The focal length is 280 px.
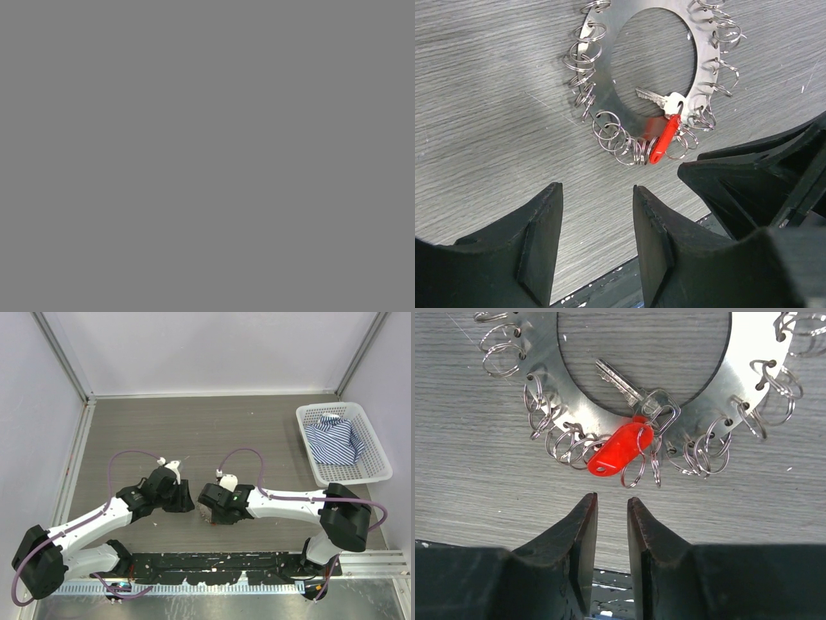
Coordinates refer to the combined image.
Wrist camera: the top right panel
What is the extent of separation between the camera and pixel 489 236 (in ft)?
0.24

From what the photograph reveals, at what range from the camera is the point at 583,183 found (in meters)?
0.23

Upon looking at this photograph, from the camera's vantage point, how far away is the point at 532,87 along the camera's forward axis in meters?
0.19

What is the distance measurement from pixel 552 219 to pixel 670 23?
19.0 cm

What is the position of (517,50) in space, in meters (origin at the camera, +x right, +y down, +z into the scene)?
(-0.068, -0.068, 0.178)

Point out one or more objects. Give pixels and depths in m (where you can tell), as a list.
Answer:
- red tag (663, 138): 0.246 m
- keyring (599, 86)

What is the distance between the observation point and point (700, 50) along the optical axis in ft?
0.82

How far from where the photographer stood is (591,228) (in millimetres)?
245

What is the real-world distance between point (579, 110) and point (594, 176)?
5.7 centimetres

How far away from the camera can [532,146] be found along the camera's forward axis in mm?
199

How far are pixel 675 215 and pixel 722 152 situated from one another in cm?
13.0

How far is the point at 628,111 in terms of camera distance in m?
0.23

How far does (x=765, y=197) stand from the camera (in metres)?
0.17

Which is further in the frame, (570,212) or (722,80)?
(722,80)

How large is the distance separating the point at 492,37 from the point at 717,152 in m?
0.18

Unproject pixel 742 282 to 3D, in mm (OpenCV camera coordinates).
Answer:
(18, 19, 41)

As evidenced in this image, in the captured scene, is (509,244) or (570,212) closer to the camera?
(509,244)
